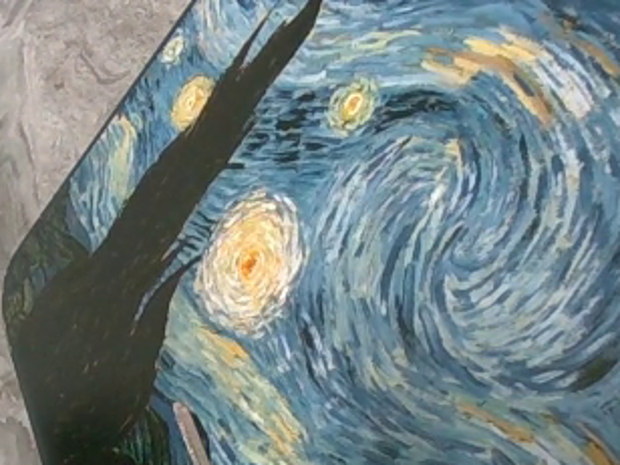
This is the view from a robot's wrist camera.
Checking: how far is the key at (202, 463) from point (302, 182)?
Approximately 1.8 in.

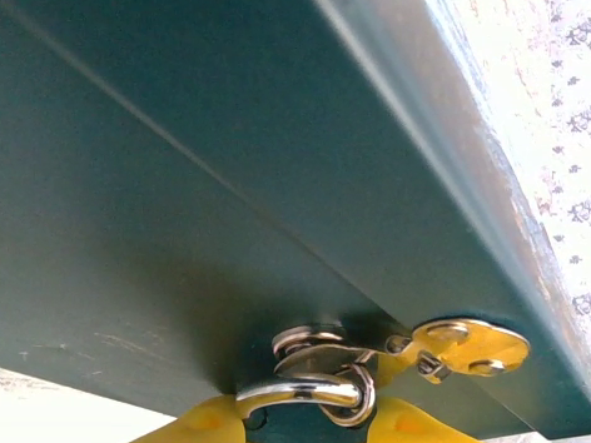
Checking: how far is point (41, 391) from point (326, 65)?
Approximately 4.7 in.

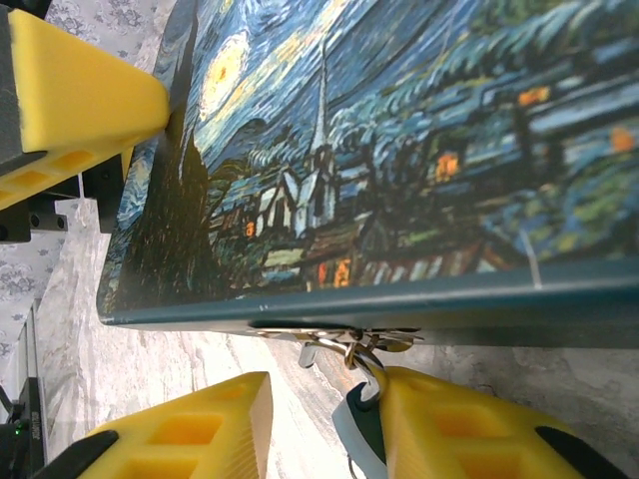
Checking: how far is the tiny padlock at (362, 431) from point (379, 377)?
Approximately 0.6 in.

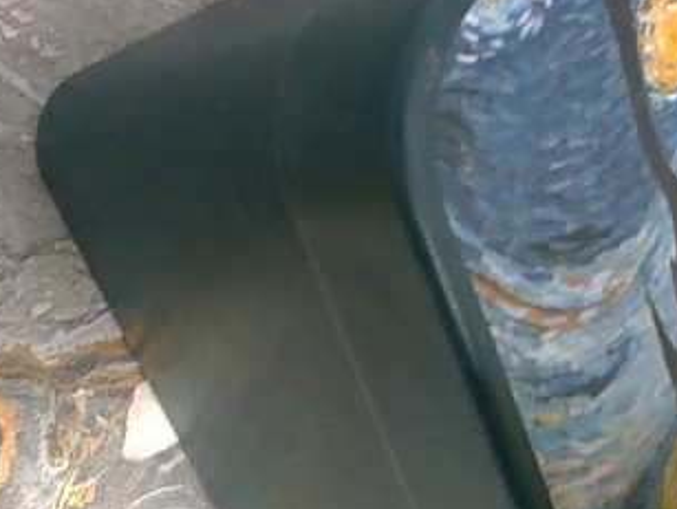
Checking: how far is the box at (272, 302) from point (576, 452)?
Approximately 1.2 in.

